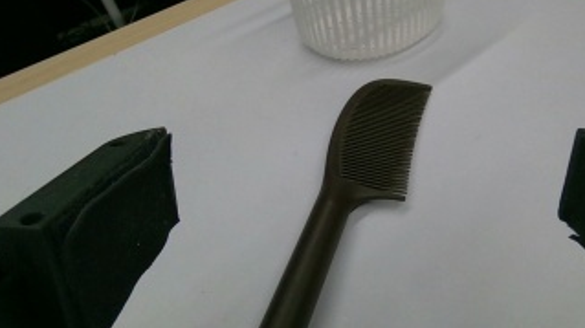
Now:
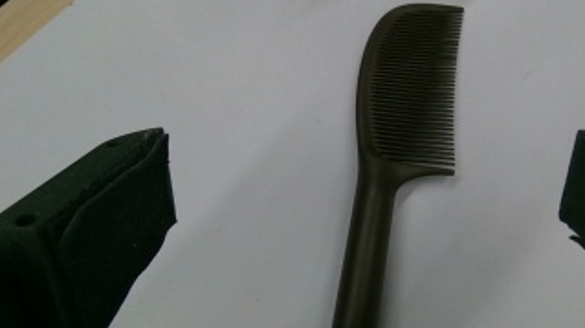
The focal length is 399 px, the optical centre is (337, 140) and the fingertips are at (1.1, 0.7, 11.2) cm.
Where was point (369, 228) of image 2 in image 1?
[320, 233]
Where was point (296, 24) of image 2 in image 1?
[293, 85]
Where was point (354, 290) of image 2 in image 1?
[295, 285]
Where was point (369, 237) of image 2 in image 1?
[319, 240]
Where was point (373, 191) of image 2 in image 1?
[330, 202]
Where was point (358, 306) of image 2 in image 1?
[294, 303]
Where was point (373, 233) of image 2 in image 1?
[323, 238]
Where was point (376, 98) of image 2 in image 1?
[348, 137]
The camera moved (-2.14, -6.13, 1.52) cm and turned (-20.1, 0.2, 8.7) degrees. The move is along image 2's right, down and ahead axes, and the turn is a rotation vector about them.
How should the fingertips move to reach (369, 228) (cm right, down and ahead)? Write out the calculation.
Same point in image 1: (320, 233)
Lens distortion: small
Without the rotation = (320, 233) rotated by (20.1, -0.2, -8.7) degrees = (322, 93)
Parallax in y = 93 - 228 = -135 px
Pixels from centre = 93 - 140 = -47 px
Depth = (focal length * move down - pixels from centre * move ahead) / parallax = (399 * (-6.13) - (-47) * 1.52) / (-135) = (-2445.87 - (-71.44)) / (-135) = -2374.43 / (-135) = 17.6 cm
Right of the camera = (x - centre x) * depth / focal length = (369 - 337) * 17.6 / 399 = 1.4 cm
Down from the camera = (y - centre y) * depth / focal length = (228 - 140) * 17.6 / 399 = 3.9 cm
Offset = (right, down, depth) - fingertips = (1.4, 3.9, 17.6) - (1.1, 0.7, 11.2) = (0.3, 3.2, 6.4) cm
Would closing now pinch that exact spot? no
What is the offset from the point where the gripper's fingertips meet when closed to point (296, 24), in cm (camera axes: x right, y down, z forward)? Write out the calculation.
Same point in image 1: (293, 85)
Lens distortion: small
Without the rotation = (293, 85) rotated by (20.1, -0.2, -8.7) degrees = (266, -62)
Parallax in y = -62 - 24 = -86 px
Pixels from centre = -62 - 140 = -202 px
Depth = (focal length * move down - pixels from centre * move ahead) / parallax = (399 * (-6.13) - (-202) * 1.52) / (-86) = (-2445.87 - (-307.04)) / (-86) = -2138.83 / (-86) = 24.9 cm
Right of the camera = (x - centre x) * depth / focal length = (296 - 337) * 24.9 / 399 = -2.6 cm
Down from the camera = (y - centre y) * depth / focal length = (24 - 140) * 24.9 / 399 = -7.2 cm
Offset = (right, down, depth) - fingertips = (-2.6, -7.2, 24.9) - (1.1, 0.7, 11.2) = (-3.7, -7.9, 13.7) cm
Would closing now pinch that exact spot? no
